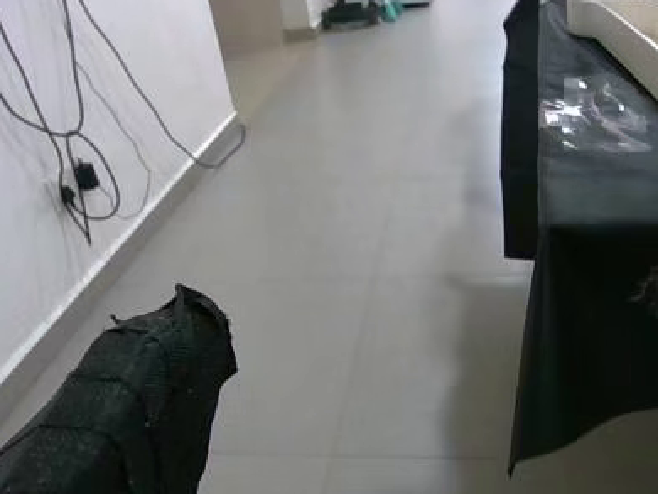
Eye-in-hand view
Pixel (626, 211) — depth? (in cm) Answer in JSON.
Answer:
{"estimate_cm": 37.0}
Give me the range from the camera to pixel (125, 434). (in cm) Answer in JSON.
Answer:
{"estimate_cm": 7.3}
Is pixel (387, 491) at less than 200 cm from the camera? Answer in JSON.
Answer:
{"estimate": true}
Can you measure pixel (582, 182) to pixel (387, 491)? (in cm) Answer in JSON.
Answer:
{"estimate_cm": 80.7}
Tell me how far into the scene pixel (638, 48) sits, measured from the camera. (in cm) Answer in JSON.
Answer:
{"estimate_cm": 53.5}
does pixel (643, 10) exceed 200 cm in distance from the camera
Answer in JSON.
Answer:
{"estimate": false}
